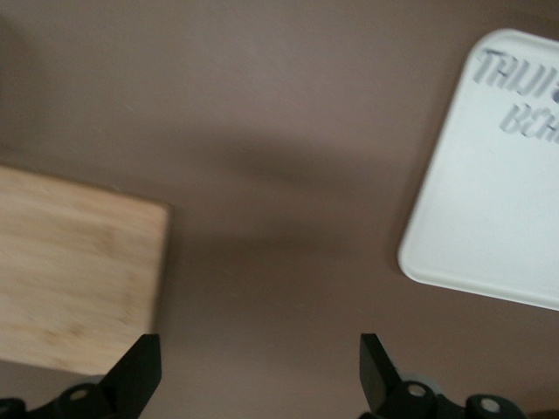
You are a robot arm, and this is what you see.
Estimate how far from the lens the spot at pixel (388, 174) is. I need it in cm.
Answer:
Somewhere near 36.4 cm.
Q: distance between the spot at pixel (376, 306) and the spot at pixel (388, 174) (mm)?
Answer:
~164 mm
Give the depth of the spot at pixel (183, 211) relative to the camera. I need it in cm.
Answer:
37.1 cm.
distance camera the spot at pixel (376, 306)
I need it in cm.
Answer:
Approximately 41.2 cm.
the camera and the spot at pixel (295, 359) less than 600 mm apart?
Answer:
Yep
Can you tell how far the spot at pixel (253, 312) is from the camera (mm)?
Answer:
That's 411 mm.
